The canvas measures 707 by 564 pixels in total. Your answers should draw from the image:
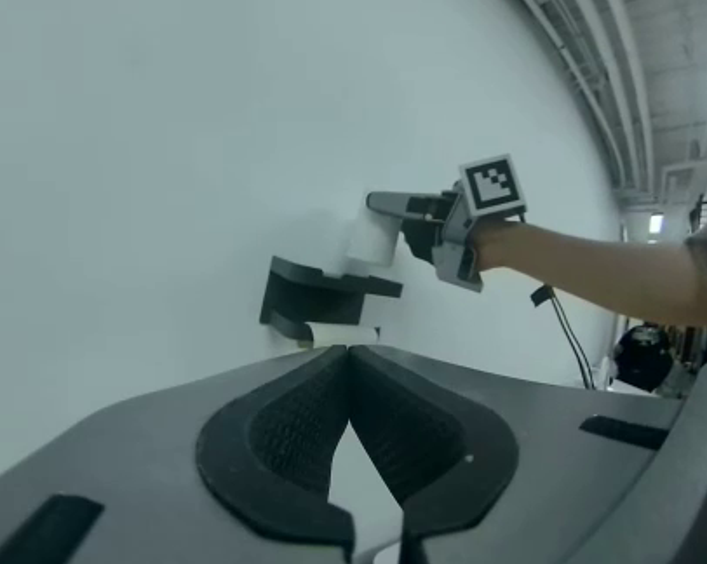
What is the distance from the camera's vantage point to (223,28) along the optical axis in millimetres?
236

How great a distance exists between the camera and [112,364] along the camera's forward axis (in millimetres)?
263

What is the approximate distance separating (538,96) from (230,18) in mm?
1227

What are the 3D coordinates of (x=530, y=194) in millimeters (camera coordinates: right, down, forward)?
(623, -277, 789)

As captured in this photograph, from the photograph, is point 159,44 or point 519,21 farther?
point 519,21

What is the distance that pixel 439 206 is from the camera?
0.30m

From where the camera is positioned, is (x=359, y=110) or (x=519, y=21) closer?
(x=359, y=110)

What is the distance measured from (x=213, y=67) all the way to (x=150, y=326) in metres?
0.35

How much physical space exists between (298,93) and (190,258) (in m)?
0.29

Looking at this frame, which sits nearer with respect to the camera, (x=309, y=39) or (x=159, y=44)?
(x=159, y=44)

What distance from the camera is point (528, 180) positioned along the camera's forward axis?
77.1 cm

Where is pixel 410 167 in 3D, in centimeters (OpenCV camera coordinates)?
(11.2, -21.6, 46.8)

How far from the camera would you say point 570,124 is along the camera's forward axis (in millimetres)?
1131

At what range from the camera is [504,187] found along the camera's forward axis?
0.870ft

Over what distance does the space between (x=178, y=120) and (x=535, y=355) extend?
1361mm

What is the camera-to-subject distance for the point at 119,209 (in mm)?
235

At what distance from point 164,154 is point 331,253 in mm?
274

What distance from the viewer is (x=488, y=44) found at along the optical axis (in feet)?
1.93

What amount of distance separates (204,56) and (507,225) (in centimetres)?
46.0

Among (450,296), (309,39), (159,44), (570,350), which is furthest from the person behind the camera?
(570,350)

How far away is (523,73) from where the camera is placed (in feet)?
2.41

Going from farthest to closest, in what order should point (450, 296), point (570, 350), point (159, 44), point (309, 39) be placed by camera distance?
point (570, 350) > point (450, 296) > point (309, 39) > point (159, 44)

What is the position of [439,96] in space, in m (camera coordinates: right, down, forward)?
(0.207, -0.414, 0.489)
